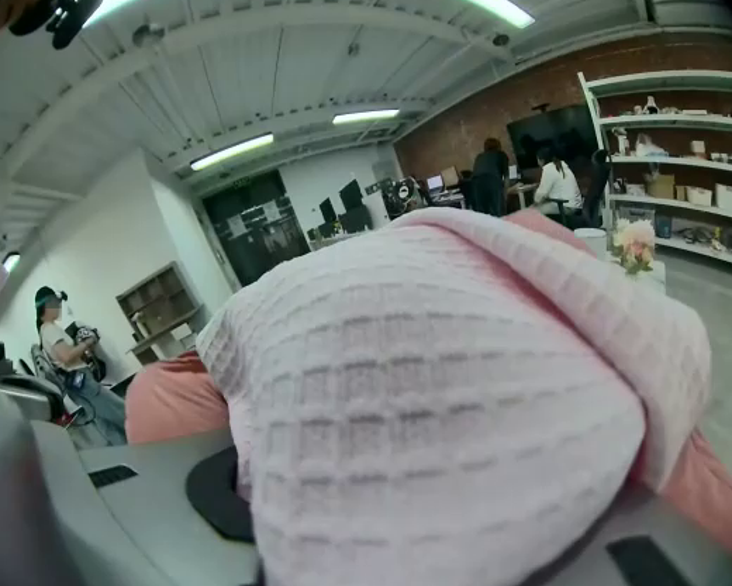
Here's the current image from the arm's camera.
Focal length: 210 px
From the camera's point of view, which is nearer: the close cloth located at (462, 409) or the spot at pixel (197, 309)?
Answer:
close cloth located at (462, 409)
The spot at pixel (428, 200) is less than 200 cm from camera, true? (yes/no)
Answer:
no
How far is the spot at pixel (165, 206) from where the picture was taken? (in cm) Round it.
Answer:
211
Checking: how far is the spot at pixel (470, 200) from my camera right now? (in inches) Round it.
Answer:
113
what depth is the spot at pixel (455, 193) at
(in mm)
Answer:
3944
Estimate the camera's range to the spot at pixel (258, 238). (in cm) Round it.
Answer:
479
